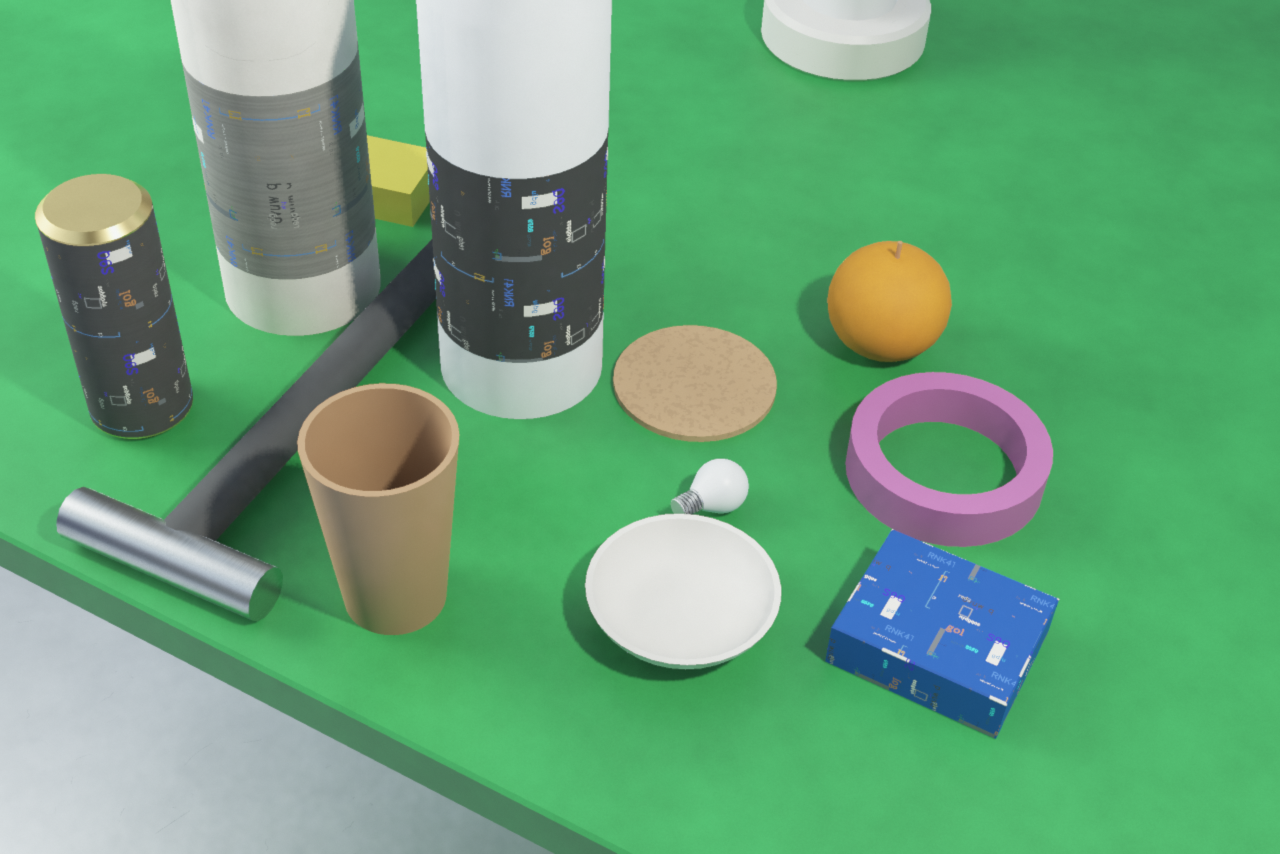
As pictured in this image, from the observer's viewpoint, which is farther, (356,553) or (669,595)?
(669,595)

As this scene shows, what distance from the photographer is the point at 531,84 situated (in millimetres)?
722

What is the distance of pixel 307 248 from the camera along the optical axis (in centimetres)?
86.6

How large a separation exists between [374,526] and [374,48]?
0.53 m

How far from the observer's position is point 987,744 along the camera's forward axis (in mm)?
727

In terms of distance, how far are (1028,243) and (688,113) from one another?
0.24 m

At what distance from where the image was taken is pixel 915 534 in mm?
811

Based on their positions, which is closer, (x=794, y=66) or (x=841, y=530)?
(x=841, y=530)

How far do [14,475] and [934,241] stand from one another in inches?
21.13

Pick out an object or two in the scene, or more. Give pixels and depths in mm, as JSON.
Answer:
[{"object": "bulb", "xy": [714, 489], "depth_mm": 803}]

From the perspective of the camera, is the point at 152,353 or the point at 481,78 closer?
the point at 481,78

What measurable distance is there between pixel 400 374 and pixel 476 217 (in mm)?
141

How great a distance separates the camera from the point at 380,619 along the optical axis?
0.75 meters

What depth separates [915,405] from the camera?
33.97 inches

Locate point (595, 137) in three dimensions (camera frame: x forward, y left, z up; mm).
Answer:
(767, 21, 136)

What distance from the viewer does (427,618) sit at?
761 mm

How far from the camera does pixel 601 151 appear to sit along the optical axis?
0.78 meters

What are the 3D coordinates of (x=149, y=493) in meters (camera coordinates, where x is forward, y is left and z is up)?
(0.817, 0.245, -0.033)
